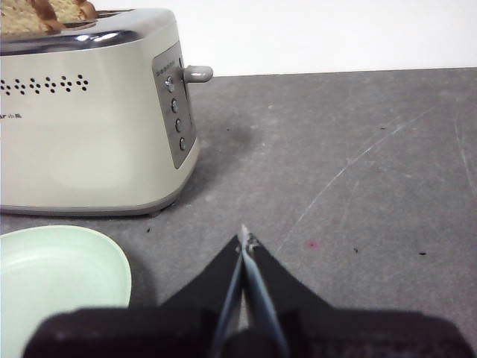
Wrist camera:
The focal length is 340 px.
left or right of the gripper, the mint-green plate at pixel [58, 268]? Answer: Left.
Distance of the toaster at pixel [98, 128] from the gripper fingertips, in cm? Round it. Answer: 21 cm.
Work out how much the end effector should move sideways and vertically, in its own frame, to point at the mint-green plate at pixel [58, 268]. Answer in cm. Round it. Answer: Left by 16 cm, then down by 11 cm.
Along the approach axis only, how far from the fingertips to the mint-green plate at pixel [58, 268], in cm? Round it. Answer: 13 cm.
